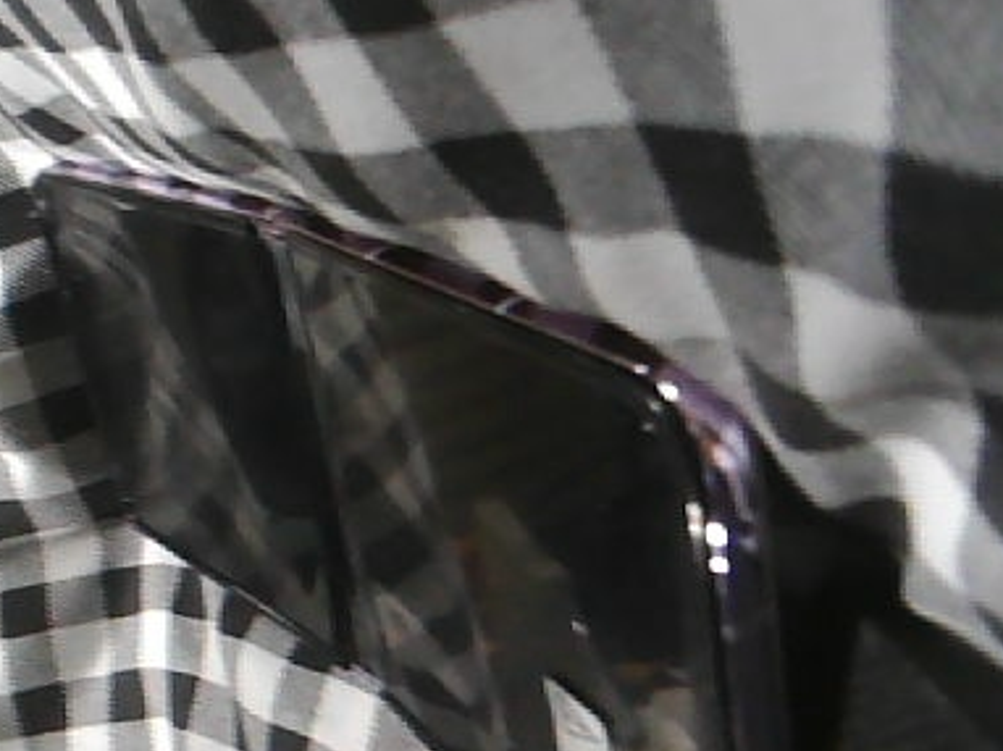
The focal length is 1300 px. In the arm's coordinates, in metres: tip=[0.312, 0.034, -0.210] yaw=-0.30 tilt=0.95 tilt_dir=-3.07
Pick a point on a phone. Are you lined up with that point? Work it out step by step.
Phone: pixel (429, 531)
Where the gripper would land if lowered straight down: (582, 575)
Gap right in the picture ≈ -0.026 m
Gap up in the picture ≈ -0.017 m (measured in the arm's xy plane; from this camera angle, the point appears above the landing spot)
Picture right, in the arm's axes = (cos(yaw), sin(yaw)) = (cos(-0.30), sin(-0.30)) = (0.955, -0.296)
Picture up, in the arm's axes = (-sin(yaw), cos(yaw)) = (0.296, 0.955)
Move = gap right × picture right + gap up × picture up = -0.026 × (0.955, -0.296) + (-0.017) × (0.296, 0.955) = (-0.030, -0.009) m
Goal = tip + move = (0.312, 0.034) + (-0.030, -0.009) = (0.282, 0.025) m
Distance to move = √((-0.030)² + (-0.009)²) = 0.031 m
Lined up (within 0.02 m)? 0.031 ≥ 0.02, so no
